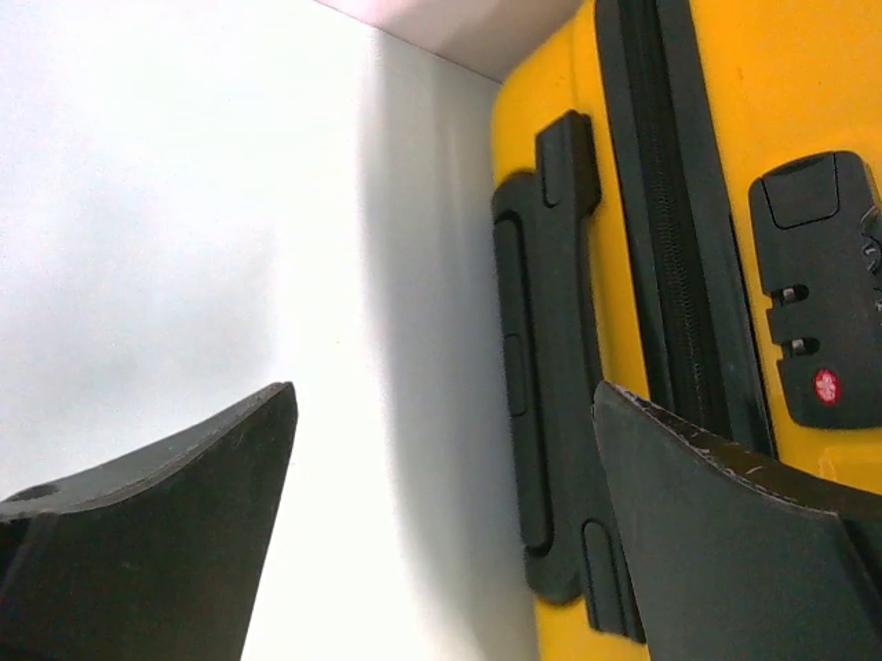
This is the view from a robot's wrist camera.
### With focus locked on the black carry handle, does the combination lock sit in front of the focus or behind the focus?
in front of the focus

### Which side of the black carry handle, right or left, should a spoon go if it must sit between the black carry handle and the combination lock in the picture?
right

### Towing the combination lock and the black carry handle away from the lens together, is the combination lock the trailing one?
yes

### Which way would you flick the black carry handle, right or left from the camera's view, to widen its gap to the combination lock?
left

